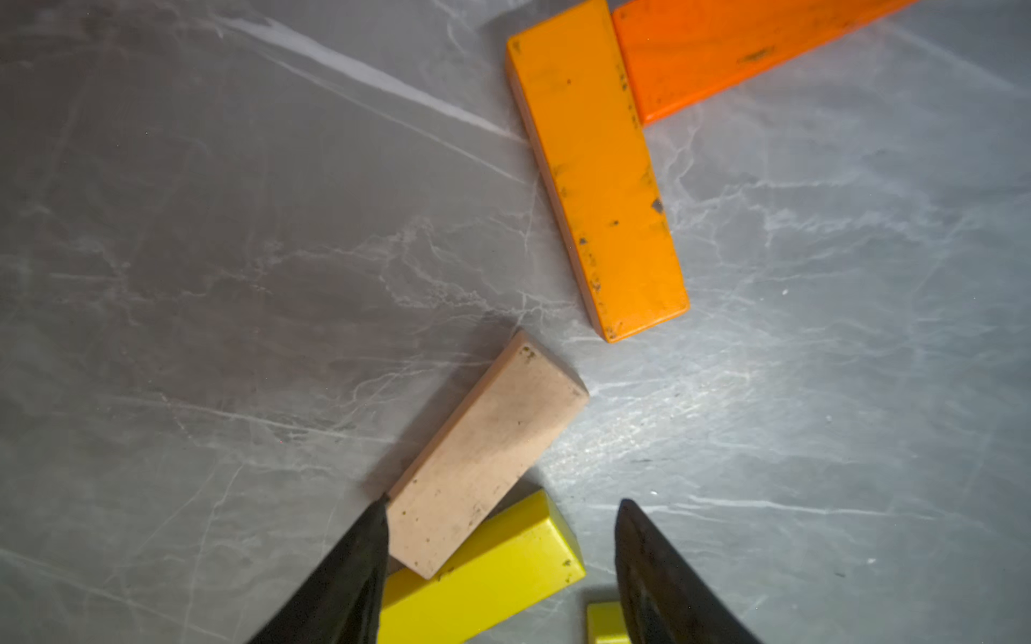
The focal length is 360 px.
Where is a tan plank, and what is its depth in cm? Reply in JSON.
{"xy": [528, 396], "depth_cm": 11.7}
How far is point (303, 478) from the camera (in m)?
0.138
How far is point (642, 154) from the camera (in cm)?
10.3
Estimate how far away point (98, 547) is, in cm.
14.3
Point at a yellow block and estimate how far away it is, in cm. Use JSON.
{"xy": [567, 74], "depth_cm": 10.0}
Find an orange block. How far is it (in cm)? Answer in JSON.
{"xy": [696, 45], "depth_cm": 9.9}
